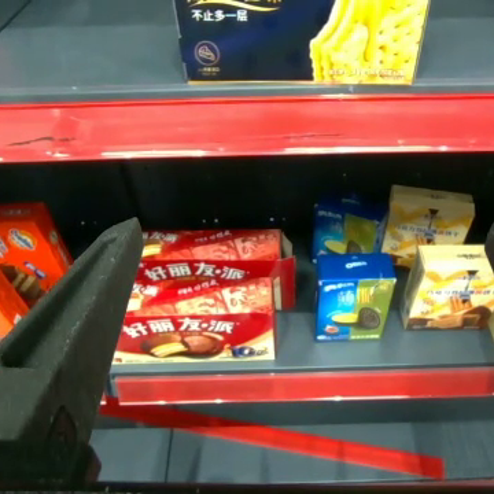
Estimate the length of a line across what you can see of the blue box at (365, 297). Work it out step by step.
Physical span ~ 9.7 cm
Opposite edges: (319, 297), (391, 297)
Apparent span = 391 - 319 = 72 px
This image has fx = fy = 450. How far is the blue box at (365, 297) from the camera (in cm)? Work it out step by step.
Depth = focal length * physical span / apparent span = 450 * 9.7 / 72 = 60.6 cm
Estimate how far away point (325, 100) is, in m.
0.318
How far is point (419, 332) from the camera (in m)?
0.668
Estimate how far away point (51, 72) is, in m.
0.337
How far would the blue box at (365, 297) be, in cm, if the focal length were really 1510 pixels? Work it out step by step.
Depth = focal length * physical span / apparent span = 1510 * 9.7 / 72 = 203.4 cm
